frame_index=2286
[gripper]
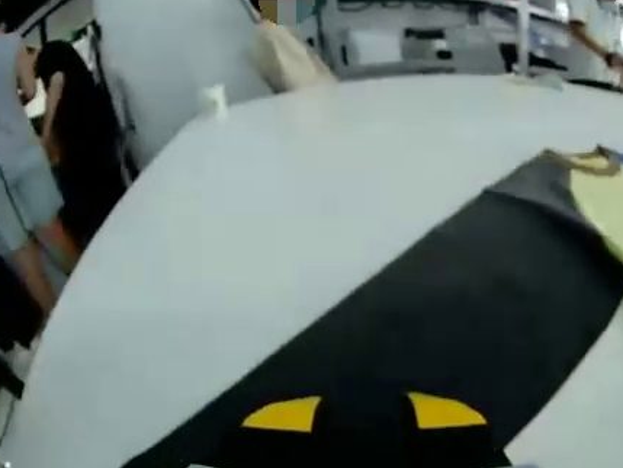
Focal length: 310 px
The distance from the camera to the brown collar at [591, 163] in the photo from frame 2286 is 25.1 centimetres.
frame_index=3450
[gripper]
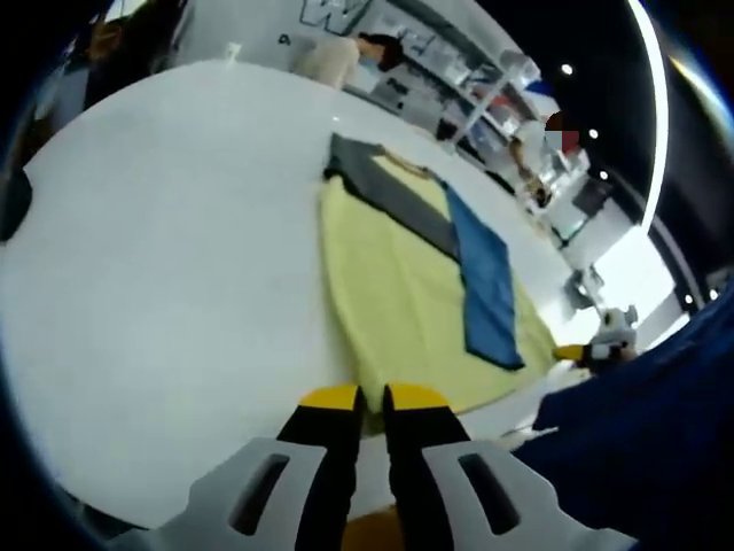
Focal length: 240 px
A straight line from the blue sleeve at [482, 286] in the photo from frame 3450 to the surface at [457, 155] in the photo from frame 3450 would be 120.7 centimetres long.
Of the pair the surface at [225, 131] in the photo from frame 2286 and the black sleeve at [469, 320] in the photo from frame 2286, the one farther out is the surface at [225, 131] in the photo from frame 2286.
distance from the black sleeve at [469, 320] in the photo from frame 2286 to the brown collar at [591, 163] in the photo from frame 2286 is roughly 30.7 centimetres
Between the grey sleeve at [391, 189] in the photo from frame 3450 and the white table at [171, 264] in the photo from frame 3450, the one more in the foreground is the white table.
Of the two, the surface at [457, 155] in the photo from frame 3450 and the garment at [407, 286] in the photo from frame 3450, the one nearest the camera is the garment at [407, 286] in the photo from frame 3450.
